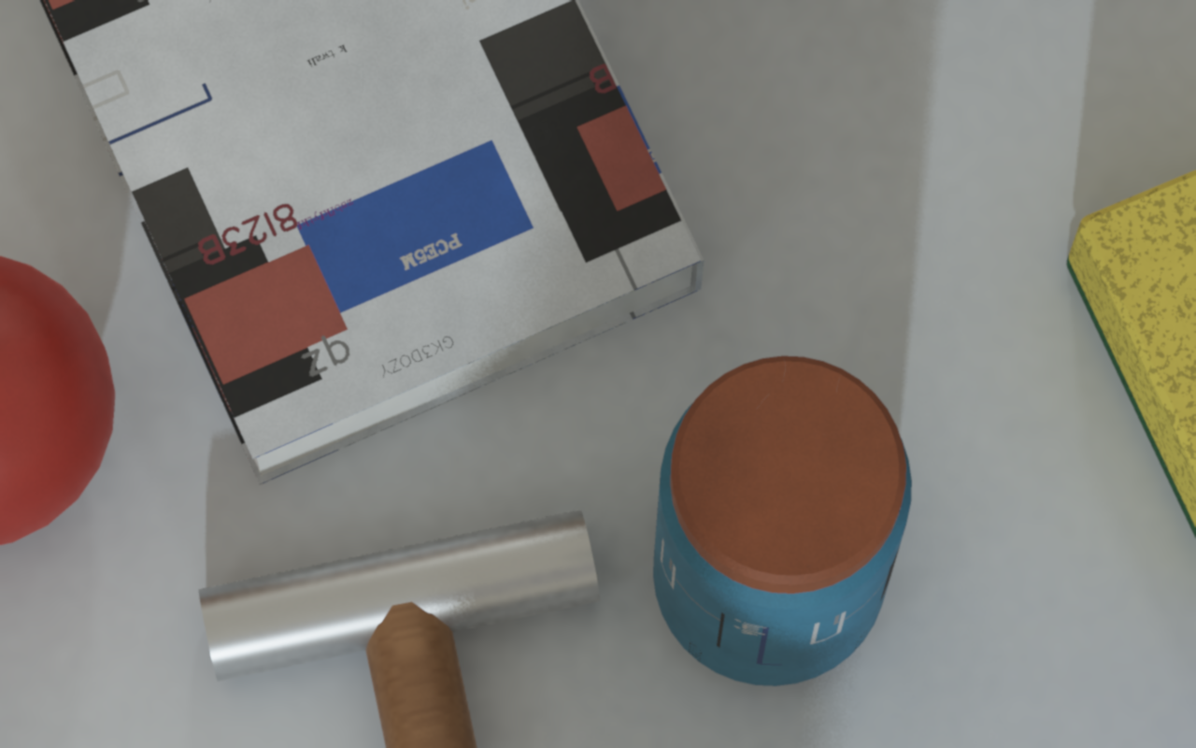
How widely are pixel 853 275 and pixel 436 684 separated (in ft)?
0.573

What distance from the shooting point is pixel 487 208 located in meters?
1.406

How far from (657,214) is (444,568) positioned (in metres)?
0.118

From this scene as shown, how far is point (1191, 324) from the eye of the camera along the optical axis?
1.389m

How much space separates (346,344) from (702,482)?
15.3 centimetres

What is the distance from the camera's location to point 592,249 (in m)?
1.403

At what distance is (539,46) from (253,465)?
14.5cm

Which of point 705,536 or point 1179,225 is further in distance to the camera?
point 1179,225

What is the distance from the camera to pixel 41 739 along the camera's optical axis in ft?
4.591

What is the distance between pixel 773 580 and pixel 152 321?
0.789 ft

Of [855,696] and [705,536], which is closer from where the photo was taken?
[705,536]

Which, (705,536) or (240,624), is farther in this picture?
(240,624)

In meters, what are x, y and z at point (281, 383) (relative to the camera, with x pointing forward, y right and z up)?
(1.393, -0.089, -0.003)

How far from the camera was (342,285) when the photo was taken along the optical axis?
1400 millimetres

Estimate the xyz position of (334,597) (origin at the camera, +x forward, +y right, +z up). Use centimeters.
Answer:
(138.3, -7.3, -6.3)

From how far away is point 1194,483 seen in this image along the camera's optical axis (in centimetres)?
138.7

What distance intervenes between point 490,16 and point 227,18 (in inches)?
2.96

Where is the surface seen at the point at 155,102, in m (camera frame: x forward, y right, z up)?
(1.413, -0.126, 0.077)

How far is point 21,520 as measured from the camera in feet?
4.482

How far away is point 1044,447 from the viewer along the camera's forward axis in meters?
1.422

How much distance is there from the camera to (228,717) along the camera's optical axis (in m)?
1.401
